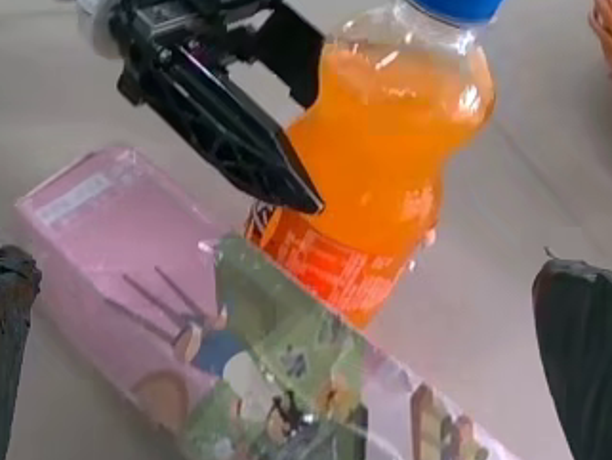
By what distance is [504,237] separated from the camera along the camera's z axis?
374mm

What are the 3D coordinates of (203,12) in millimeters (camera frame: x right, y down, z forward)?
(-35, -75, 256)

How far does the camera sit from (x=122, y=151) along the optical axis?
26.0 cm

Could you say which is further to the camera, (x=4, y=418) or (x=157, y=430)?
(x=157, y=430)

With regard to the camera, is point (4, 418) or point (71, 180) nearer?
point (4, 418)

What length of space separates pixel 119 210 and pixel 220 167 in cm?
3.8

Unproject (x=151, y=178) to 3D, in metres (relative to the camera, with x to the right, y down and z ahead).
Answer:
(-0.054, -0.018, 0.257)

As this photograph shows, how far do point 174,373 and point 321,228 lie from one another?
7.9 cm

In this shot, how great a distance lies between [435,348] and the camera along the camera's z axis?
1.019ft

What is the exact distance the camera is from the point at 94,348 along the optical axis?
0.782ft

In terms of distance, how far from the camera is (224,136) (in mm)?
249

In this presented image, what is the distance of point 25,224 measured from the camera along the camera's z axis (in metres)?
0.241

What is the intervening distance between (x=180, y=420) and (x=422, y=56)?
0.132 metres

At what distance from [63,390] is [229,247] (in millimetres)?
80

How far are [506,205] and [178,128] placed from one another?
19.8 cm

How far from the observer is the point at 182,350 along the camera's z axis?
0.748 feet

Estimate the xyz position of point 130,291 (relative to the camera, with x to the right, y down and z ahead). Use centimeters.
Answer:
(-5.5, 1.9, 23.3)

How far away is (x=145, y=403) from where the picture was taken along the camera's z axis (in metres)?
0.228

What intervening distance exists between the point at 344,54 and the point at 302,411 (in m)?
0.111

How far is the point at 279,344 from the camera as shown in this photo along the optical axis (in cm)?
23.5

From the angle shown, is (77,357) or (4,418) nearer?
(4,418)
